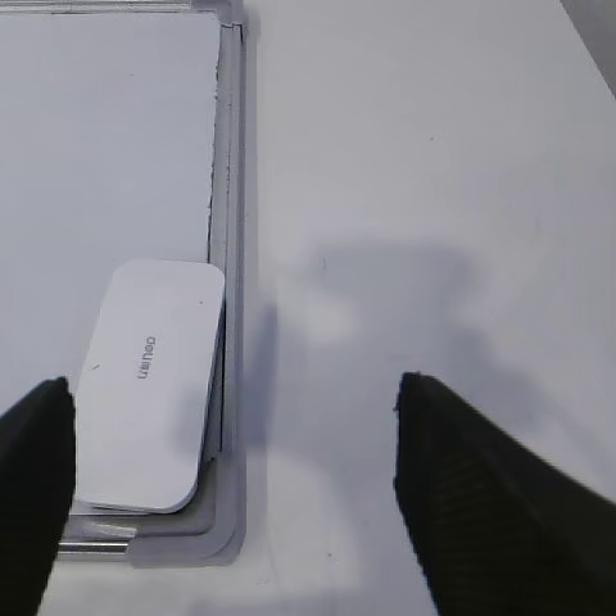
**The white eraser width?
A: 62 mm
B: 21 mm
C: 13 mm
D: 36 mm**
A: 62 mm

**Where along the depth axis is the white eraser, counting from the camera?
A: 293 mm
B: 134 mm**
A: 293 mm

